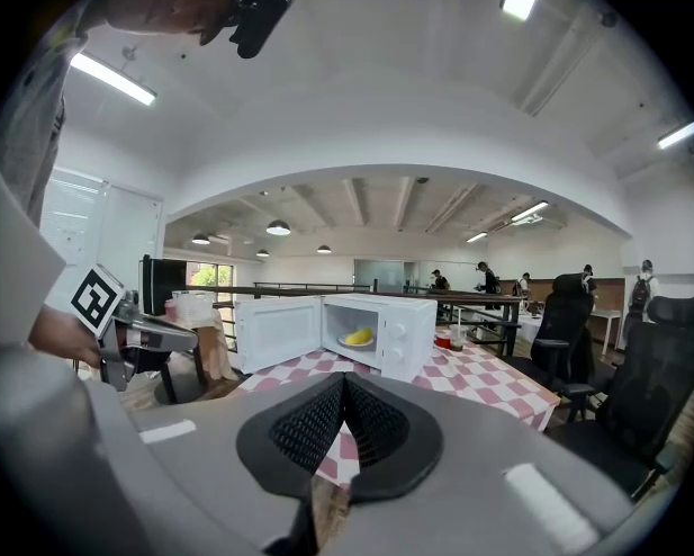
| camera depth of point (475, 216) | 162.9 in |
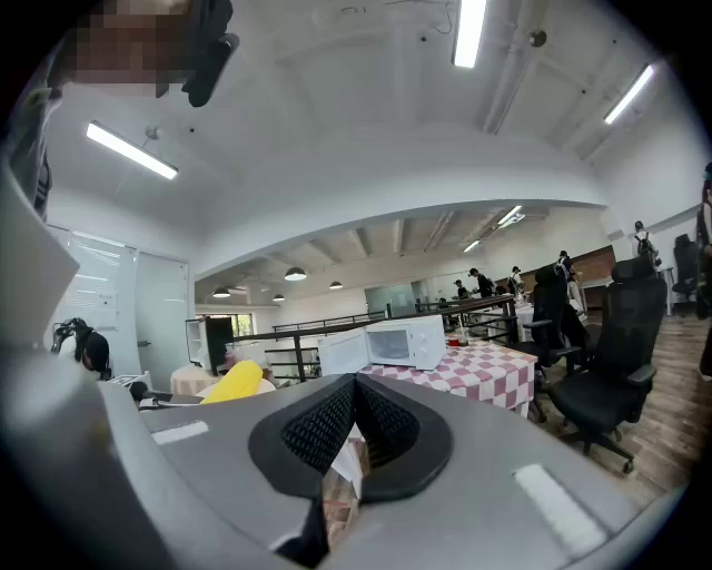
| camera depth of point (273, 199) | 84.6 in |
